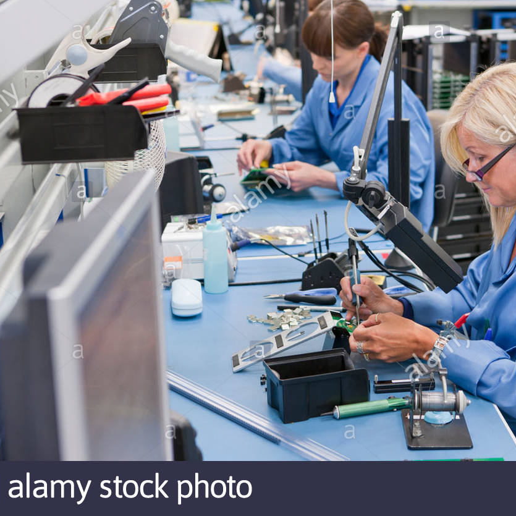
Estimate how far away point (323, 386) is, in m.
1.283
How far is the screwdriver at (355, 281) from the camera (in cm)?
158.7
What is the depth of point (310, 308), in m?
1.708
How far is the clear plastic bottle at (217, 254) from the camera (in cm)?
177.8
